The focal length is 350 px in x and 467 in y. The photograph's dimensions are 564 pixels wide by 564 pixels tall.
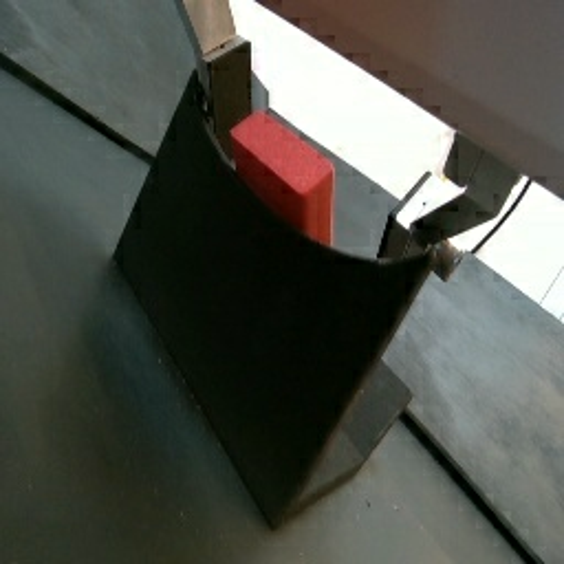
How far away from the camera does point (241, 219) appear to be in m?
0.124

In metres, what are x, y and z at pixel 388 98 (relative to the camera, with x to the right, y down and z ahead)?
(0.195, -0.240, 0.589)

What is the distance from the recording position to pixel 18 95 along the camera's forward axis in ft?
0.818

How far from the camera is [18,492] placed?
6.5cm

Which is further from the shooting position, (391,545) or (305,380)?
(391,545)

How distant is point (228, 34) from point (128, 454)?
122 millimetres

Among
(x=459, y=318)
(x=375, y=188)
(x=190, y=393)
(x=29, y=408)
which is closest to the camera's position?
(x=29, y=408)

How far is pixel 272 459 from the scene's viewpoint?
106mm

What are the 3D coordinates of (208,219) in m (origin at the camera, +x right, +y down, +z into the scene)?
(-0.026, -0.019, 0.133)

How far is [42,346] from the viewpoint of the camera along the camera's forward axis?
9.4 cm

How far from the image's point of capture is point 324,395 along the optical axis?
0.100 meters

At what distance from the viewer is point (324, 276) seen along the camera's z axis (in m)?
0.104

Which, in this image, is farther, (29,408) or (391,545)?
(391,545)

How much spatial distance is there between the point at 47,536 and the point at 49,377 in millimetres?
35

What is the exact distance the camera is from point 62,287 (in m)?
0.120

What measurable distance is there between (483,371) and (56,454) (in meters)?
0.346

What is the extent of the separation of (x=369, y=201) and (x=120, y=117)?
0.305 metres

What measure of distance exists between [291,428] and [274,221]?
50mm

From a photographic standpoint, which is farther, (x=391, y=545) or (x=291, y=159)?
(x=391, y=545)

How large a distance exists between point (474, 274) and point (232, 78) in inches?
13.88

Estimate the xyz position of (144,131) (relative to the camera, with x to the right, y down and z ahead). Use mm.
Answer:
(-143, -125, 374)

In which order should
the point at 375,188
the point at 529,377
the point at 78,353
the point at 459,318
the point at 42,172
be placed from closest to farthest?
1. the point at 78,353
2. the point at 42,172
3. the point at 529,377
4. the point at 459,318
5. the point at 375,188

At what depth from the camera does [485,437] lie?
0.285 m
